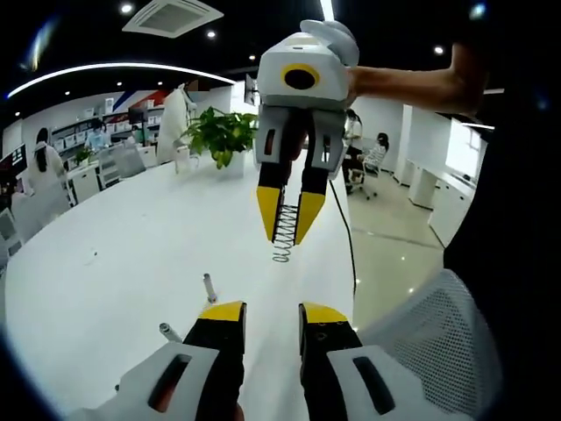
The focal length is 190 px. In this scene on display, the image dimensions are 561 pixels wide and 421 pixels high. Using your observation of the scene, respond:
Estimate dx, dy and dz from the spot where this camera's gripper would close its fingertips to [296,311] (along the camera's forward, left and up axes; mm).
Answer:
(149, -29, -88)

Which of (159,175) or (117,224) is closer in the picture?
(117,224)

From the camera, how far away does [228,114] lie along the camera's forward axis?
689 millimetres

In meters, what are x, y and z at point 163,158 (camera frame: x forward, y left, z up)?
(1.311, 0.954, 0.510)

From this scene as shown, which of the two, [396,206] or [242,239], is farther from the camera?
[396,206]

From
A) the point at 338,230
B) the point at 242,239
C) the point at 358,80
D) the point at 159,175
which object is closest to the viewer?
the point at 358,80

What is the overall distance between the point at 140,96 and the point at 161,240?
6.144 m

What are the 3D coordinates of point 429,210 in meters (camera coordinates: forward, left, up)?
(2.643, -2.935, 0.144)

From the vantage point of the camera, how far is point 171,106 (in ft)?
3.575

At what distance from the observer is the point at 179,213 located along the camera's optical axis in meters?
0.515

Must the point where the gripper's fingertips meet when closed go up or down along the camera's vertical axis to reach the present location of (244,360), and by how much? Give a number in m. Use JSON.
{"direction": "down", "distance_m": 0.126}

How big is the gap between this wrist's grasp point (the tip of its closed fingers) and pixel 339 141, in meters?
0.142

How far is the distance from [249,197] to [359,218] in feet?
6.587

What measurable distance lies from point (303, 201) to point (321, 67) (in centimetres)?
11.0

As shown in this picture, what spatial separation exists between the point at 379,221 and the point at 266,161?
8.156ft

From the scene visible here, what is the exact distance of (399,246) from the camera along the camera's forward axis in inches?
68.15

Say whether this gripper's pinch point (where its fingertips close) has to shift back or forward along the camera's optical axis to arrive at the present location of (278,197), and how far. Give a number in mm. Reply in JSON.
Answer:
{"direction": "forward", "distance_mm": 41}

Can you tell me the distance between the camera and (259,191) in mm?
159

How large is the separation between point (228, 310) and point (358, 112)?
5432 millimetres

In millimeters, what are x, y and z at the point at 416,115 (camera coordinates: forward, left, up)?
(2873, -3268, 2394)

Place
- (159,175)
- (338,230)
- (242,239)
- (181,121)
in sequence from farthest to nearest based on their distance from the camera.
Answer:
(181,121), (159,175), (338,230), (242,239)

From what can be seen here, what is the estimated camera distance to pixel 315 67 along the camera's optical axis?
3.91 inches

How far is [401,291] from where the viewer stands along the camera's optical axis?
3.952 feet

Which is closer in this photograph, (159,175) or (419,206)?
(159,175)

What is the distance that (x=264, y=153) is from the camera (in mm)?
159

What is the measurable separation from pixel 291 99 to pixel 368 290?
4.889 ft

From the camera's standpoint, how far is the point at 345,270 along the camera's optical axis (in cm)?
34.9
